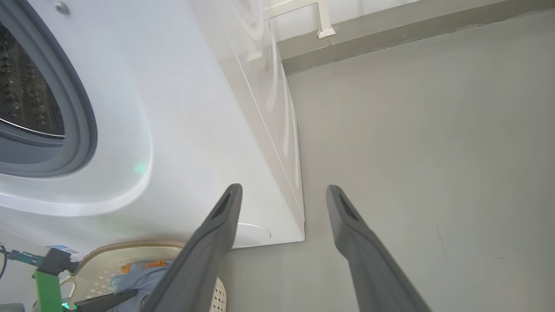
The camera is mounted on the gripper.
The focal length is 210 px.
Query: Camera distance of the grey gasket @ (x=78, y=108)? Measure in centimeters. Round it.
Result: Somewhere near 20 centimeters.
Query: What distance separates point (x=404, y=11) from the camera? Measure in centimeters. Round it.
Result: 86 centimeters, roughly.
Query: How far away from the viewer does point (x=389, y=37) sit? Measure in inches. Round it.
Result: It's roughly 32 inches from the lens.
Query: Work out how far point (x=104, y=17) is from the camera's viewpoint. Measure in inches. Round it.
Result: Looks like 5 inches.
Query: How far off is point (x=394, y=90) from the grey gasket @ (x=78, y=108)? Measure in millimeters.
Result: Roughly 731 millimeters in a straight line.
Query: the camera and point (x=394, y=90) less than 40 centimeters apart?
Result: No
